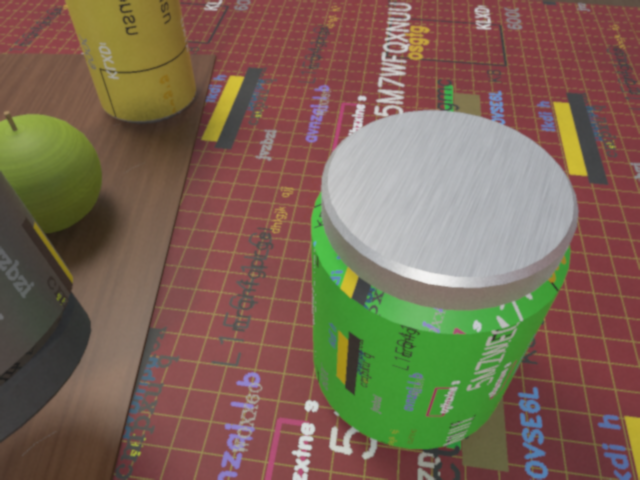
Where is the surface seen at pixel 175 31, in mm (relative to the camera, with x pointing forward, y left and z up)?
(348, 90, 130)

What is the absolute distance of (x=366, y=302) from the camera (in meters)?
0.169

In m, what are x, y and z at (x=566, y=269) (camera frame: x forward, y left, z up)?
(0.178, -0.079, -0.009)

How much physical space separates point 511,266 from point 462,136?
5.8cm

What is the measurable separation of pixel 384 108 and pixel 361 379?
243mm

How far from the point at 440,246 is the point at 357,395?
0.081m

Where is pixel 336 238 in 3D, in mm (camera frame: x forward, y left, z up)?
(169, -5, 0)

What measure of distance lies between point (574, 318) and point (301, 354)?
137 mm

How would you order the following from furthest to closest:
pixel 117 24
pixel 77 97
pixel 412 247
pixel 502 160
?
1. pixel 77 97
2. pixel 117 24
3. pixel 502 160
4. pixel 412 247

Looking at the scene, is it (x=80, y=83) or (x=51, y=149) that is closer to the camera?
(x=51, y=149)

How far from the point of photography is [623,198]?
335 mm

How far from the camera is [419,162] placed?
18.3cm

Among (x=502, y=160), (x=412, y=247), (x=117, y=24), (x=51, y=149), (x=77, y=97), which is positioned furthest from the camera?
(x=77, y=97)

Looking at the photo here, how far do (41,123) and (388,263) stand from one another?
21.6 centimetres

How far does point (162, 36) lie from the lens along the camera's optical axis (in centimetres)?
34.0

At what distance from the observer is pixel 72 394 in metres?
0.248

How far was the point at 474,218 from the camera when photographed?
0.545 ft

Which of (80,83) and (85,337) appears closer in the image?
(85,337)

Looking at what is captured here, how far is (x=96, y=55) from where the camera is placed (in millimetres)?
341

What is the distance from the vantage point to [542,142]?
0.370 m

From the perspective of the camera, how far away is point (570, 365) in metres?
0.260

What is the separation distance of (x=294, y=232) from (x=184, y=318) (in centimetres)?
7.9

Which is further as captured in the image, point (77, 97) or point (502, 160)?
point (77, 97)
